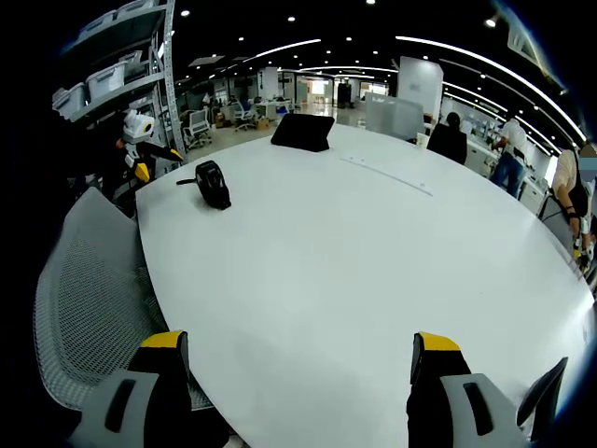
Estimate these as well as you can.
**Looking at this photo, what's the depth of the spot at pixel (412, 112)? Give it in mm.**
968 millimeters

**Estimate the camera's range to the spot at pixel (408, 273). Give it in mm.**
242 millimeters

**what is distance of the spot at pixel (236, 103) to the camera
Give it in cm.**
402.1 centimeters

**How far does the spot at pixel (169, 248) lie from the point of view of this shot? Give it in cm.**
28.7 centimeters

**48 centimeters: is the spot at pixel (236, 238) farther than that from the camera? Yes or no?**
no

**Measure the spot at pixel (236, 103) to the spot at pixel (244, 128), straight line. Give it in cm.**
85.7 centimeters

